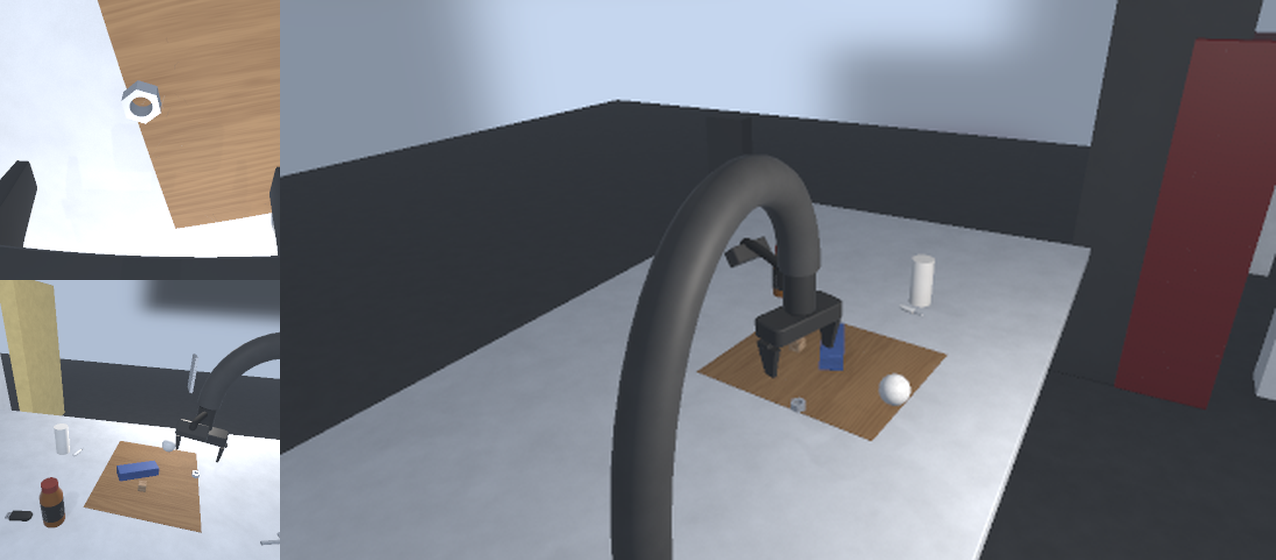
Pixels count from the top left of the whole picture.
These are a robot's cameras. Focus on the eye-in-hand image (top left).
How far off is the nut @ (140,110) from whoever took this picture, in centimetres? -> It's about 21 centimetres away.
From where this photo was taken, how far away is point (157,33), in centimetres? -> Estimated at 18 centimetres.
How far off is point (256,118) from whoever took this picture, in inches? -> Maybe 8 inches.
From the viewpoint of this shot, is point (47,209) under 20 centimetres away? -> No.
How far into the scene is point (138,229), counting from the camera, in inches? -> 11 inches, roughly.
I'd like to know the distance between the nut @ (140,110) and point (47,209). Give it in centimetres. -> Roughly 12 centimetres in a straight line.
